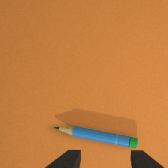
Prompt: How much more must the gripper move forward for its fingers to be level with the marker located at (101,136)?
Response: Around 103 mm to go.

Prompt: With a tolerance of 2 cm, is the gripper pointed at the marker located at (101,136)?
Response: No.

